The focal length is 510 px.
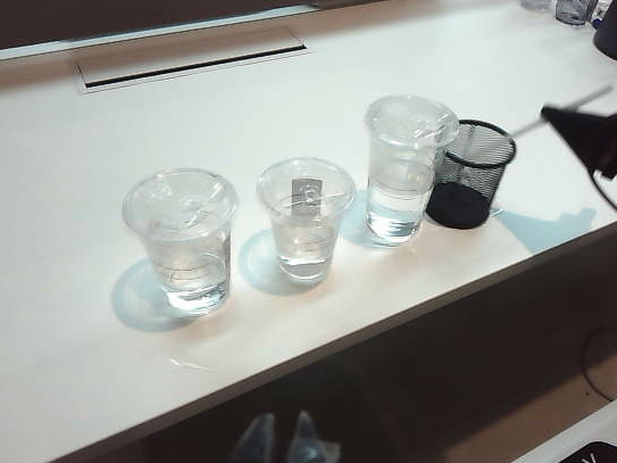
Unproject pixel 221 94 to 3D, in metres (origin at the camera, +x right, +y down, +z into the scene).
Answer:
(-0.136, -0.213, 0.816)

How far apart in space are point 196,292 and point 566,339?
1.204 metres

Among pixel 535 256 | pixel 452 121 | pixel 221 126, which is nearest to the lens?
pixel 452 121

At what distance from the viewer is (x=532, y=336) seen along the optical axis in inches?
53.97

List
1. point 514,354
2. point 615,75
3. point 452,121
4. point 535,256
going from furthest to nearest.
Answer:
point 514,354, point 615,75, point 535,256, point 452,121

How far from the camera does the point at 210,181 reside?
0.475 meters

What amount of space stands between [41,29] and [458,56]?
710mm

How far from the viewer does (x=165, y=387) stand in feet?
1.527

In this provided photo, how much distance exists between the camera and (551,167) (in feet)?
2.318

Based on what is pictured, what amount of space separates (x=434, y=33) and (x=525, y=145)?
375 mm

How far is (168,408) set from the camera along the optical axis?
0.452 meters

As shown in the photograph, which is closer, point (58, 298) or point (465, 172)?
point (58, 298)

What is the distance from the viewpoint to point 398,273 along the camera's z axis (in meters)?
0.565

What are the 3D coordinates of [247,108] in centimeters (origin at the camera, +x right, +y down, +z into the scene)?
(-9.3, -18.7, 79.1)

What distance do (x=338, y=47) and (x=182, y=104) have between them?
0.323 m

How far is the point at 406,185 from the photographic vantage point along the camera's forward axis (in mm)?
531

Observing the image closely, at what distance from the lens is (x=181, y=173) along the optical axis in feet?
1.577

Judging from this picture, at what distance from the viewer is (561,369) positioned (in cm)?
130.1

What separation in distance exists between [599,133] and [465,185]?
0.159 meters

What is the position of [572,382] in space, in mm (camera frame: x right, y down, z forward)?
(664, 381, 1274)

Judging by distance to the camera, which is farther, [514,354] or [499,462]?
[514,354]

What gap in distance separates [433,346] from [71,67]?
1031mm

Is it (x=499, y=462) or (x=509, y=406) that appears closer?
(x=499, y=462)
